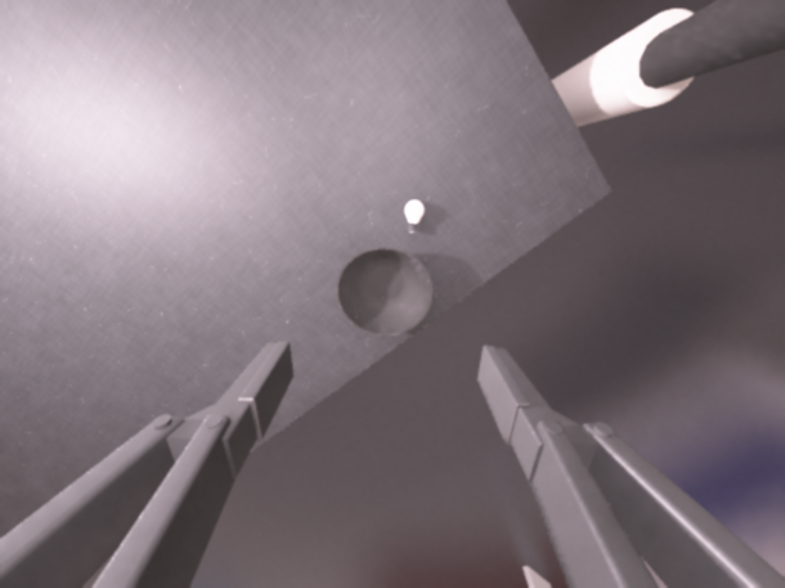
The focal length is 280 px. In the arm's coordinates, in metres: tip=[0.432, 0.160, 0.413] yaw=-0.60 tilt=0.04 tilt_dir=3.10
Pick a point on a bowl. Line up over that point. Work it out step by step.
Bowl: at (384, 291)
Going straight down, the gripper lands at: (396, 231)
Error right in the image: about -0.017 m
Error up in the image: about -0.099 m
Image right, in the arm's axes = (cos(yaw), sin(yaw)) = (cos(-0.60), sin(-0.60)) = (0.825, -0.565)
Image up, in the arm's axes = (-sin(yaw), cos(yaw)) = (0.565, 0.825)
Move = error right * image right + error up * image up = -0.017 * (0.825, -0.565) + (-0.099) * (0.565, 0.825) = (-0.070, -0.072) m
Goal = tip + move = (0.432, 0.160) + (-0.070, -0.072) = (0.362, 0.088) m
Distance to move = sqrt((-0.070)^2 + (-0.072)^2) = 0.100 m
Lined up already (within 0.02 m)? 0.100 >= 0.02, so no
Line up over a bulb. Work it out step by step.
Bulb: at (414, 215)
Going straight down, the gripper lands at: (396, 231)
Error right in the image: about 0.025 m
Error up in the image: about 0.028 m
Image right, in the arm's axes = (cos(yaw), sin(yaw)) = (cos(-0.60), sin(-0.60)) = (0.825, -0.565)
Image up, in the arm's axes = (-sin(yaw), cos(yaw)) = (0.565, 0.825)
Move = error right * image right + error up * image up = 0.025 * (0.825, -0.565) + 0.028 * (0.565, 0.825) = (0.036, 0.009) m
Goal = tip + move = (0.432, 0.160) + (0.036, 0.009) = (0.468, 0.169) m
Distance to move = sqrt(0.036^2 + 0.009^2) = 0.037 m
Lined up already (within 0.02 m)? 0.037 >= 0.02, so no
